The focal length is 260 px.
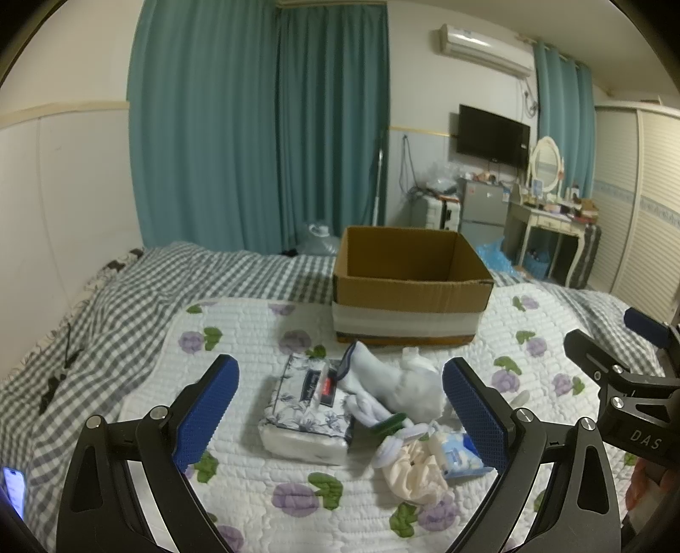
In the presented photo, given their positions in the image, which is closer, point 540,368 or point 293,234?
point 540,368

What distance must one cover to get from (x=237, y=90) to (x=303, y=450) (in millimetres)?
1661

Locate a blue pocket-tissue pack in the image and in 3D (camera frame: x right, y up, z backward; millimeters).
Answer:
(457, 453), at (113, -159, -193)

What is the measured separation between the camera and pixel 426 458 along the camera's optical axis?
0.671 feet

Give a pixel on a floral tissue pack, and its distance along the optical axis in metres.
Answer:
(308, 408), 0.225 metres

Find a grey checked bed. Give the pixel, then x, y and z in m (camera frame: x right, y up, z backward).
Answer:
(127, 306), at (-0.345, -0.034, -0.328)

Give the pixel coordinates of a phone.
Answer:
[12,489]

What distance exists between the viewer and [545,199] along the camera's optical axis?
64.74 inches

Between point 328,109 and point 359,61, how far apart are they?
21.00 inches

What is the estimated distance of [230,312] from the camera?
39.8 cm

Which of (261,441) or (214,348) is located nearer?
(261,441)

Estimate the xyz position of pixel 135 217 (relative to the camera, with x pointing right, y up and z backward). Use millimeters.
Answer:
(-606, 206, -593)

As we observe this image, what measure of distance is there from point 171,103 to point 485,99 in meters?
2.242

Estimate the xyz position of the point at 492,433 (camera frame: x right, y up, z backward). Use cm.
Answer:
(4.8, -4.6, -6.2)

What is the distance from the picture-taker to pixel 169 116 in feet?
2.265

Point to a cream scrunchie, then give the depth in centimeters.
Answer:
(414, 470), 19.4 centimeters

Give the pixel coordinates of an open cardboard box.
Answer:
(410, 289)

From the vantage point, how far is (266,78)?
1449 mm

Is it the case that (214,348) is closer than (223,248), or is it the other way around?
(214,348)

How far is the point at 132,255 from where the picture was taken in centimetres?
56.9

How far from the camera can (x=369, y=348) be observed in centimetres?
36.7

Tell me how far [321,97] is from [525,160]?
1.835 metres

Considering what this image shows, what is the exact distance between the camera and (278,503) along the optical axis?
18.2cm
